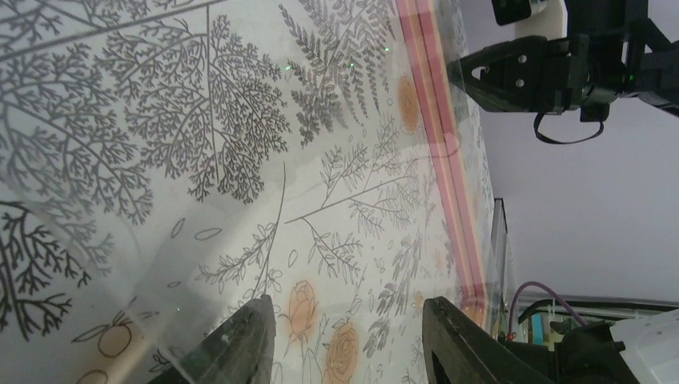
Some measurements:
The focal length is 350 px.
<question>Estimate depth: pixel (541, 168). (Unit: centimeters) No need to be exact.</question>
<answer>61 cm.</answer>
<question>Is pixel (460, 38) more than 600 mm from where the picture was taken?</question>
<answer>No.</answer>
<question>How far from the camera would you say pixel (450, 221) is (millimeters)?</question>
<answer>311 mm.</answer>
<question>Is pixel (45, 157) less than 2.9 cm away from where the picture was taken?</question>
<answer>No.</answer>
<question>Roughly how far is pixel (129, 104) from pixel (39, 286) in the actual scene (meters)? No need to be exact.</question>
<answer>0.04 m.</answer>
